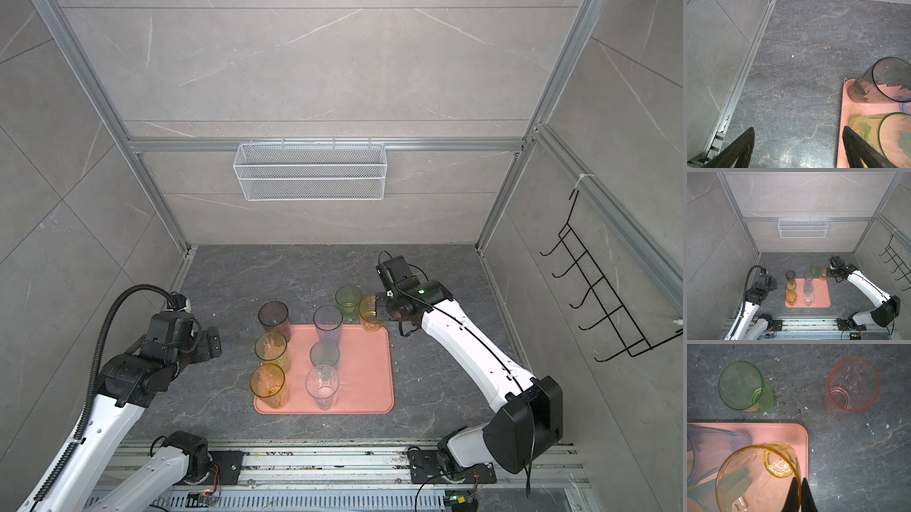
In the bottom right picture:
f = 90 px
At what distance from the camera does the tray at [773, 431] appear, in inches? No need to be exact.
Somewhere near 10 inches.

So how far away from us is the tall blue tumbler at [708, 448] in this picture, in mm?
About 132 millimeters.

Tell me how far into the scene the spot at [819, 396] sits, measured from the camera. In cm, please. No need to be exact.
25 centimeters from the camera.

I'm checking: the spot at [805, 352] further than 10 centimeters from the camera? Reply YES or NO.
YES

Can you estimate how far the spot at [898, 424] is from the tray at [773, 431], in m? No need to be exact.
The distance is about 0.32 meters.

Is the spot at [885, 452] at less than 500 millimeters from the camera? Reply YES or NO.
YES

